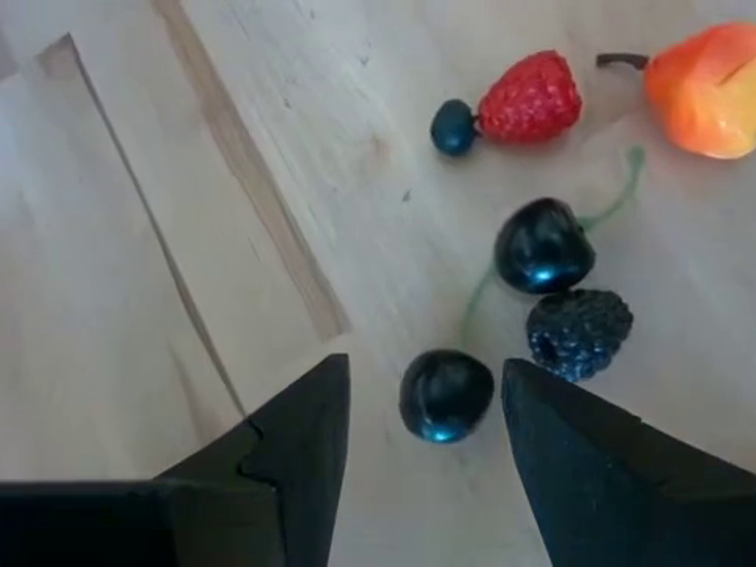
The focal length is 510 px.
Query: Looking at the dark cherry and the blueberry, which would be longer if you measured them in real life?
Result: the dark cherry
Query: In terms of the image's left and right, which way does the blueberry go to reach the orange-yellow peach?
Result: right
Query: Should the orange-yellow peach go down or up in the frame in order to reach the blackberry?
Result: down
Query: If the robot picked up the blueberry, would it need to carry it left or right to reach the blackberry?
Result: right
